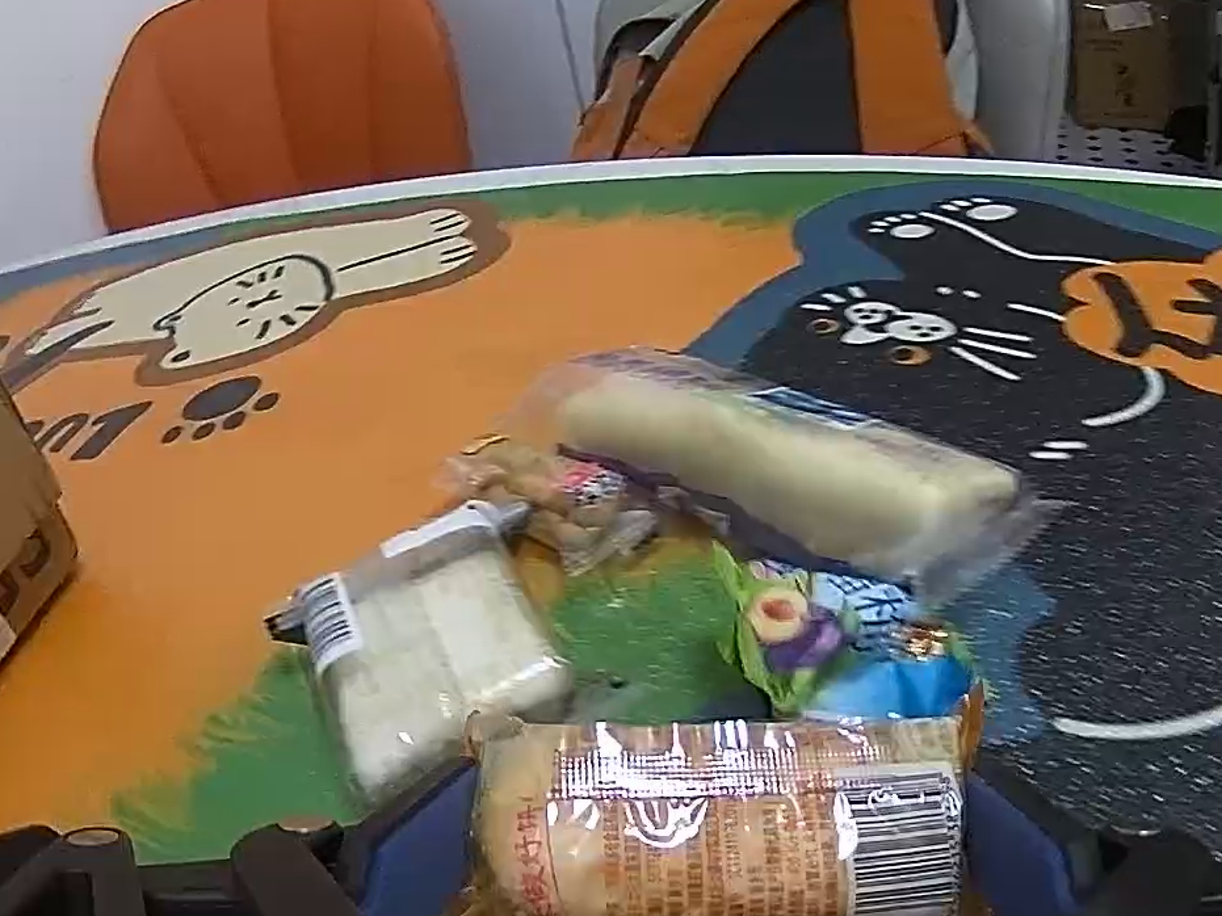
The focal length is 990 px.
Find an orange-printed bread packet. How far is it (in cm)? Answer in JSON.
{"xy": [717, 837], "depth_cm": 12.5}
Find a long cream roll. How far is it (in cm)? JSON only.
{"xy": [785, 461], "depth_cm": 22.3}
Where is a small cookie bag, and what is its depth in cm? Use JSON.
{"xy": [559, 495], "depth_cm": 24.4}
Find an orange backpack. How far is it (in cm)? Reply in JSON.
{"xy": [793, 57], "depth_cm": 69.8}
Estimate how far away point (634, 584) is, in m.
0.241
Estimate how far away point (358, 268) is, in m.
0.447
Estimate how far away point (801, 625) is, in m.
0.186
